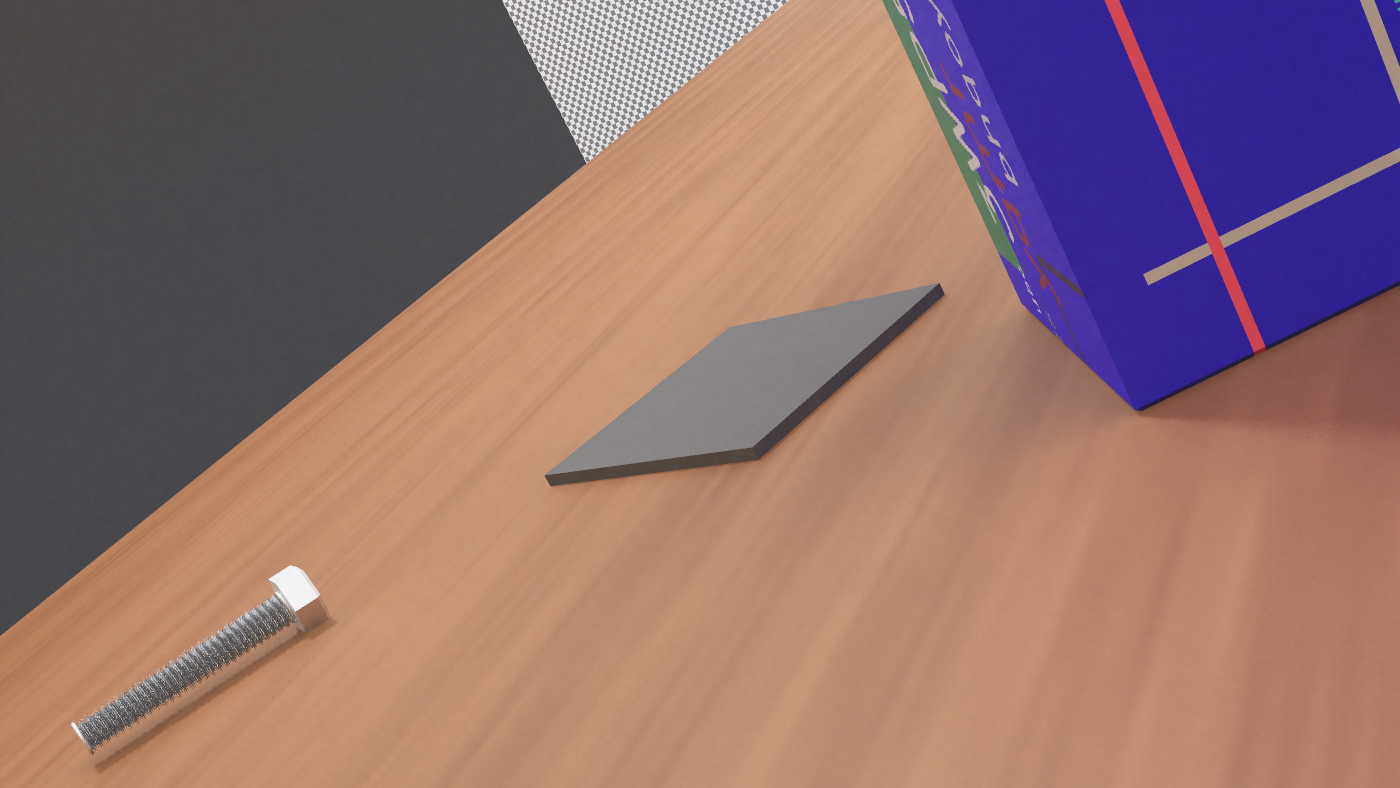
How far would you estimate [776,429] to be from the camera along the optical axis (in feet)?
0.854

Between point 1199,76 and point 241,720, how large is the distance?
0.158 meters

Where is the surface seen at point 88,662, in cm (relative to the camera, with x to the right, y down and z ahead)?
(-11.2, 4.9, 33.3)

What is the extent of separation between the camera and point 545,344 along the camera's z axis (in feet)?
1.299

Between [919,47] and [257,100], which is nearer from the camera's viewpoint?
[919,47]

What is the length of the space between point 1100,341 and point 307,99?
27.37 inches

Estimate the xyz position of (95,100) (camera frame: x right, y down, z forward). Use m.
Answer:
(-0.247, -0.120, 0.740)

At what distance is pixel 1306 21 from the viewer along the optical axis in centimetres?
19.7

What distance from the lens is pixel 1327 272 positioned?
0.205m

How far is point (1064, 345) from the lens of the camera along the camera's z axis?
241mm

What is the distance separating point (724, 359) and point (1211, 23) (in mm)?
126

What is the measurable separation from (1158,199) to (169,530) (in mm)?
270

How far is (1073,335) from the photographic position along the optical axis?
22.7 cm

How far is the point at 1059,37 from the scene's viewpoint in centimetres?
19.6

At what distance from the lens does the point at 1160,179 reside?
0.659 ft

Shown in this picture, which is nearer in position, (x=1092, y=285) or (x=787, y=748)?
(x=787, y=748)

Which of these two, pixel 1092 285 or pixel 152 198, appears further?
pixel 152 198
